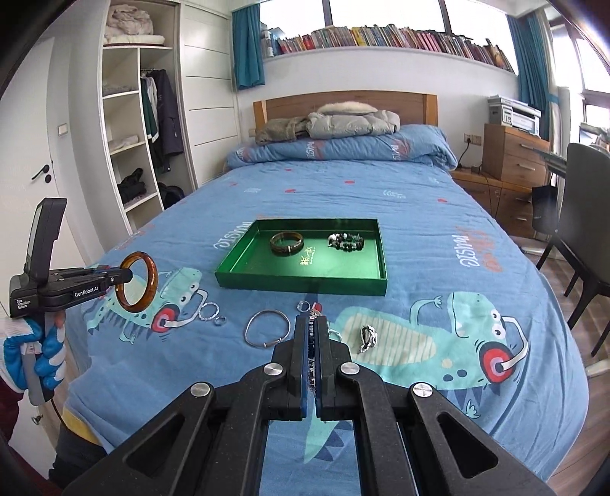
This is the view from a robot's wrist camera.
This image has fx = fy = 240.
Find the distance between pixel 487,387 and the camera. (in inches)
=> 7.9 inches
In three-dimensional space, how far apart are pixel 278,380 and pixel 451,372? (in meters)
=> 0.272 meters
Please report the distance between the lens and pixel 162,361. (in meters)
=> 0.293 meters
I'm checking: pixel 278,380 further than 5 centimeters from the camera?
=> yes
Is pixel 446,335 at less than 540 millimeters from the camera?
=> yes
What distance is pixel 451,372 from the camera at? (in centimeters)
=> 23.8 centimeters
